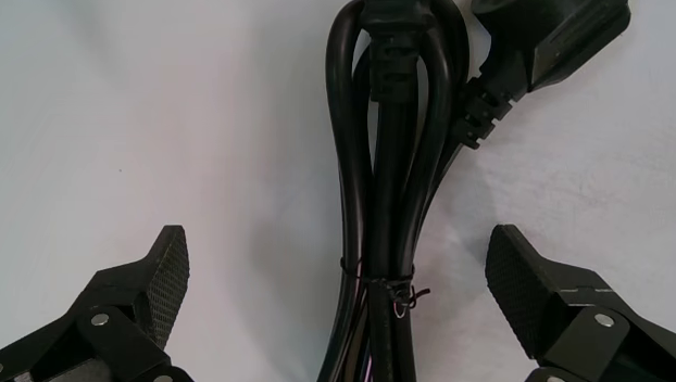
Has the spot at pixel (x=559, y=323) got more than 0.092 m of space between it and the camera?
yes

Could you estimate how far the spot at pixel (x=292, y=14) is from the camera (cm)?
16.4 cm, roughly.

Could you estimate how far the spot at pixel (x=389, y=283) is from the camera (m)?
About 0.142 m from the camera.

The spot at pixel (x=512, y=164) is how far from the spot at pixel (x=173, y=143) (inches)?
About 5.0 in, straight-line.

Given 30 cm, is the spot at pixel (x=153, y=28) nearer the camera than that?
yes

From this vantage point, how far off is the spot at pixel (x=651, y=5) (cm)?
Roughly 13.6 cm from the viewpoint.

